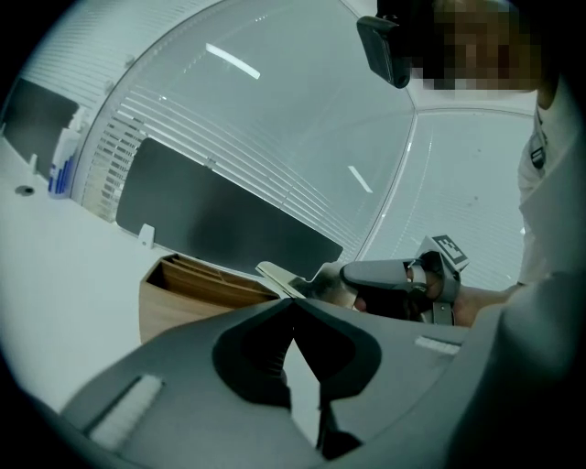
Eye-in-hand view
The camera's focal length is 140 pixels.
* **camera range to the dark flat panel at (220,212):** 0.384 meters
